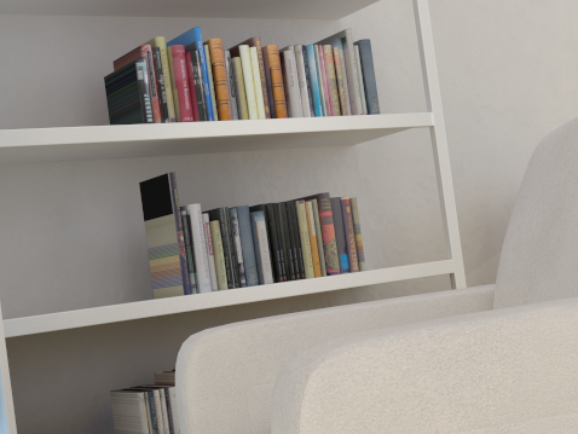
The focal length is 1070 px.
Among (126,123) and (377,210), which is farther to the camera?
(377,210)

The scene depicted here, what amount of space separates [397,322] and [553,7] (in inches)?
113

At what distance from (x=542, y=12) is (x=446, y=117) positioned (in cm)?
72

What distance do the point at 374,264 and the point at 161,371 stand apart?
1.03 m

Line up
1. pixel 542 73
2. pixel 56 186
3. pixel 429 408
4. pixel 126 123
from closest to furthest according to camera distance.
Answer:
pixel 429 408 < pixel 126 123 < pixel 56 186 < pixel 542 73

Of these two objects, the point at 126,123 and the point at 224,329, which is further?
the point at 126,123

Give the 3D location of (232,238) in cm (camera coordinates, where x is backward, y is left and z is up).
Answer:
(-302, 16, -6)

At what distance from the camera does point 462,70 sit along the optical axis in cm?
413

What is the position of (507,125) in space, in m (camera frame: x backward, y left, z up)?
(-4.23, -0.84, 0.35)

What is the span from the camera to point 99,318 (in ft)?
8.83

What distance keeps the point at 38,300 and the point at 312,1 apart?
131cm

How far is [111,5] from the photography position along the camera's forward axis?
126 inches

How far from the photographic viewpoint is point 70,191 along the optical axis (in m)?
3.18

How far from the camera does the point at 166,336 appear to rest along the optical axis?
10.8ft

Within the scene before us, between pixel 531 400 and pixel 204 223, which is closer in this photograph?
pixel 531 400

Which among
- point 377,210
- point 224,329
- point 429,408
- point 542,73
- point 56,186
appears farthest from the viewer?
point 542,73

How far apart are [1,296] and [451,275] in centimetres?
138

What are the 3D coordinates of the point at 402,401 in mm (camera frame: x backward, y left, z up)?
(-1100, -115, -190)

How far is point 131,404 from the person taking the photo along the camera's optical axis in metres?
2.84

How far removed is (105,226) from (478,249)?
4.98ft

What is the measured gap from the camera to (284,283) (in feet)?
9.90

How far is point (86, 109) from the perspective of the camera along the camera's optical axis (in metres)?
3.24

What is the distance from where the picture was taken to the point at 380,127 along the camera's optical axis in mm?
3277
